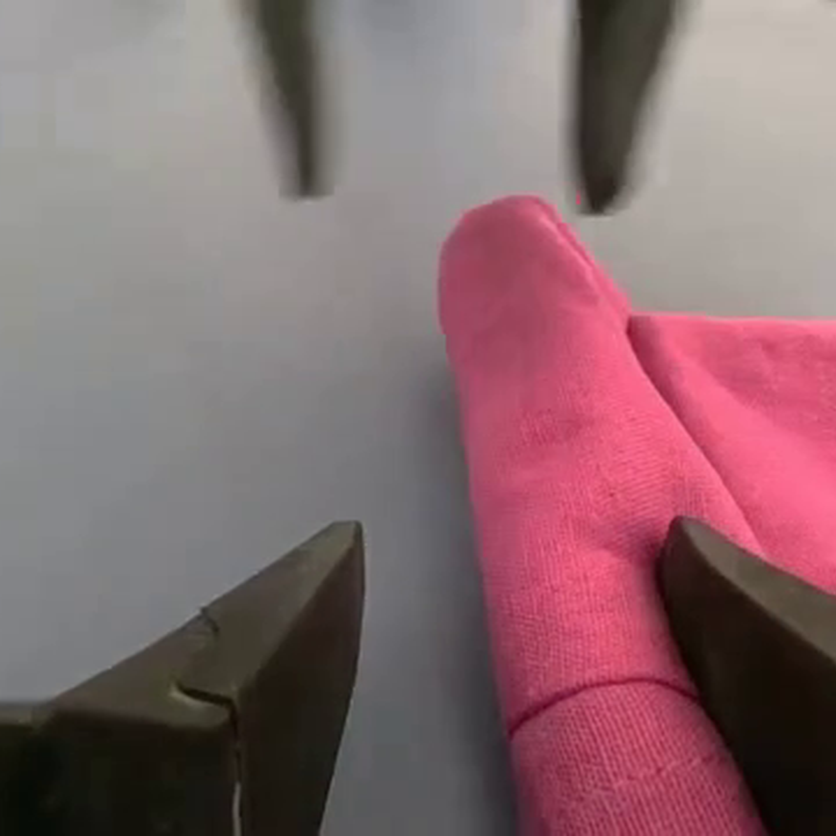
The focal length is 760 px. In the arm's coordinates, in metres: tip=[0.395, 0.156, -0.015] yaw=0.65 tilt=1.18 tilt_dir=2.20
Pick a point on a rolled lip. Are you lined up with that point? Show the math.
Rolled lip: pixel (574, 512)
Where the gripper would land if it went straight down: (521, 548)
Error right in the picture ≈ 0.007 m
Error up in the picture ≈ 0.003 m
Picture right, in the arm's axes = (cos(yaw), sin(yaw)) = (cos(0.65), sin(0.65)) = (0.796, 0.605)
Picture up, in the arm's axes = (-sin(yaw), cos(yaw)) = (-0.605, 0.796)
Move = error right × picture right + error up × picture up = 0.007 × (0.796, 0.605) + 0.003 × (-0.605, 0.796) = (0.004, 0.007) m
New position = tip + move = (0.395, 0.156) + (0.004, 0.007) = (0.399, 0.163) m
Length of the move = √(0.004² + 0.007²) = 0.008 m
Lined up (within 0.02 m)? 0.008 < 0.02, so yes
